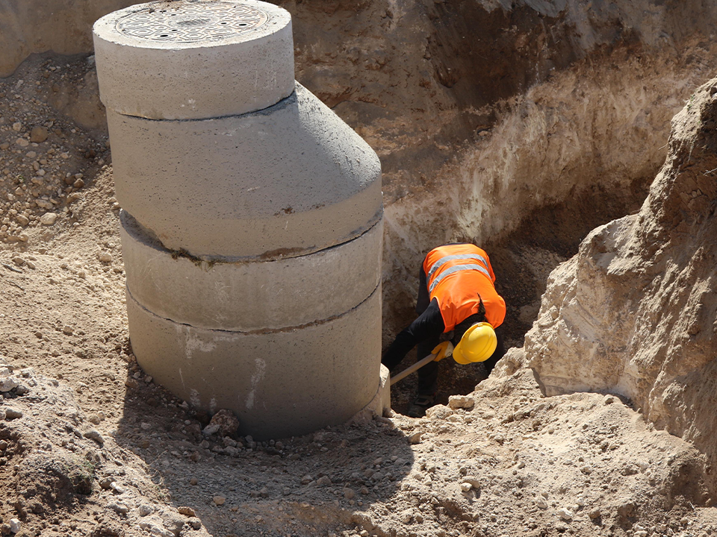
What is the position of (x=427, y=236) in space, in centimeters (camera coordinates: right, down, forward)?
(67, -32, 802)

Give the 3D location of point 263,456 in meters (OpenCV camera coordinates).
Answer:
(-0.51, 1.01, 4.49)

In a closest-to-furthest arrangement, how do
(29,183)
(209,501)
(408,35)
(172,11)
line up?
(209,501), (172,11), (29,183), (408,35)

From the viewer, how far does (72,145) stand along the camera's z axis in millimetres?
6856

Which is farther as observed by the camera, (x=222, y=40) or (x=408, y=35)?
(x=408, y=35)

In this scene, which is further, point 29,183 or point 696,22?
point 696,22

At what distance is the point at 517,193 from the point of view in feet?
28.7

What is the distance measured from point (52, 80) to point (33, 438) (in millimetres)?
4384

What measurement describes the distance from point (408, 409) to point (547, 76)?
3.73 metres

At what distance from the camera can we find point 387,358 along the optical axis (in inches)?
263

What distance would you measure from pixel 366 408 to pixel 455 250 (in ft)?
7.40

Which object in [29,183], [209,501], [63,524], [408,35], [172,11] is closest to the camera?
[63,524]

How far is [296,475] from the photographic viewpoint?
14.0 ft

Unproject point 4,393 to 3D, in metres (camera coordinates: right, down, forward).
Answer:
(-1.61, 0.57, 3.86)

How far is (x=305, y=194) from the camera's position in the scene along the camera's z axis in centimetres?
410

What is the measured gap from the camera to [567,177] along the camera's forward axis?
9.08m

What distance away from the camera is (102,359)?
4945 mm

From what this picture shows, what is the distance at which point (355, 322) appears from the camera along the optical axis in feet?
15.2

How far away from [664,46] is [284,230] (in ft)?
20.5

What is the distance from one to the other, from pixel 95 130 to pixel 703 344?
516 centimetres

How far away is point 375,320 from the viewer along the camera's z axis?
4846 millimetres

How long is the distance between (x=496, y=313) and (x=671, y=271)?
221 cm
